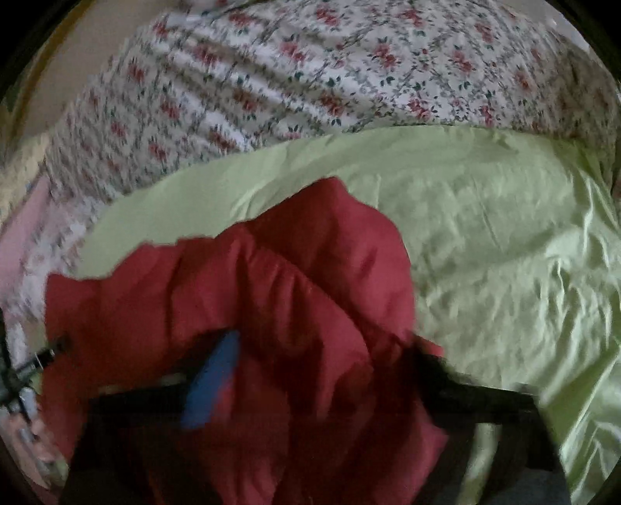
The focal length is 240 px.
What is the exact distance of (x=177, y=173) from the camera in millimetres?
405

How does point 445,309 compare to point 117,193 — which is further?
point 117,193

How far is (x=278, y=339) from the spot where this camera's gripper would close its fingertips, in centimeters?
3.9

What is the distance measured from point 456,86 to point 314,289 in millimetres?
443

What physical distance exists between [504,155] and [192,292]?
436 millimetres

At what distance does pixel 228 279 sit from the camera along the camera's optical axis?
4.43 inches

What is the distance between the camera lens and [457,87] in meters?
0.273

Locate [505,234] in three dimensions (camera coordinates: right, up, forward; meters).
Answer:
(0.217, 0.036, 0.205)

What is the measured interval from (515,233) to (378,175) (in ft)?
0.638

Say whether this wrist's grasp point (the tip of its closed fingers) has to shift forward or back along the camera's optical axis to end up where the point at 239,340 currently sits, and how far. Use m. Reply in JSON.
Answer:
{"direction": "back", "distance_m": 0.027}

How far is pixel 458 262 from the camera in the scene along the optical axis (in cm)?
20.6

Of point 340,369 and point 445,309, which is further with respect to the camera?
point 445,309

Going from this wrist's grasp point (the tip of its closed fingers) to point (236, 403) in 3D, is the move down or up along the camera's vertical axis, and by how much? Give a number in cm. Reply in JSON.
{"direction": "down", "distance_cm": 2.2}

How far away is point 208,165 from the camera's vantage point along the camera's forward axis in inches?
15.38

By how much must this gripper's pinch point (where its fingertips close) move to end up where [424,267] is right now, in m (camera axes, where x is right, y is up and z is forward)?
(0.107, 0.035, 0.088)

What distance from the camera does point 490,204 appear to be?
0.767 ft

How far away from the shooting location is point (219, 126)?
0.351 m

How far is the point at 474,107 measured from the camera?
285 mm

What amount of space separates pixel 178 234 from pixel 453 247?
38.9cm

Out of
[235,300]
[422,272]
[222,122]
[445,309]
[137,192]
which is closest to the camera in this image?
[235,300]

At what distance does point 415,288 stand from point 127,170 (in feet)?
1.989

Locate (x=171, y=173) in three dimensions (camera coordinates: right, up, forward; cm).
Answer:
(-30.0, 19.3, 40.8)

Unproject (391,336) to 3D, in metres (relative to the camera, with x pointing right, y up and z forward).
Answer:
(0.032, -0.029, 0.092)

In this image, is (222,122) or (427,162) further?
(222,122)

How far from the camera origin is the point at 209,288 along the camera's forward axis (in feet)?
0.362

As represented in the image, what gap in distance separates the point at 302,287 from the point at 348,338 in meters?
0.028

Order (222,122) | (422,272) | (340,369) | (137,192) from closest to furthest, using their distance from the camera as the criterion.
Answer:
1. (340,369)
2. (422,272)
3. (222,122)
4. (137,192)
